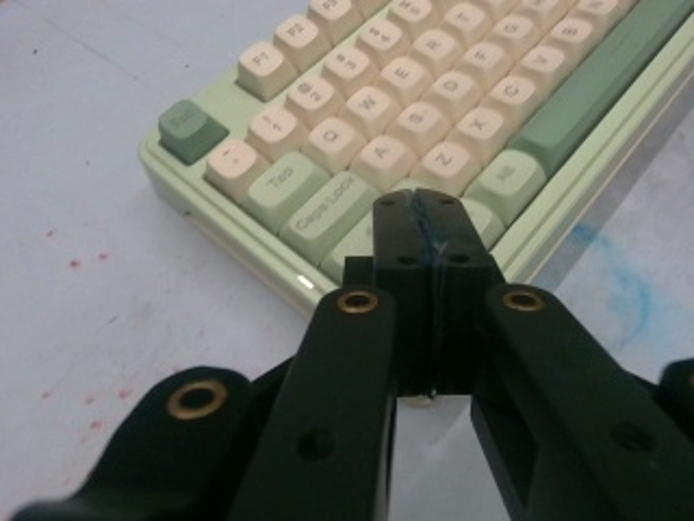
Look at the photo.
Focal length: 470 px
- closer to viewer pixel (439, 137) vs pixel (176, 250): Pixel (439, 137)
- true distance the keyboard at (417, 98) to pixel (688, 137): 105 millimetres
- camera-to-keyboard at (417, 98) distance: 170 millimetres
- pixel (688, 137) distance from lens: 167 millimetres
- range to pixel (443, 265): 84 millimetres
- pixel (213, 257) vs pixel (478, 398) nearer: Pixel (478, 398)
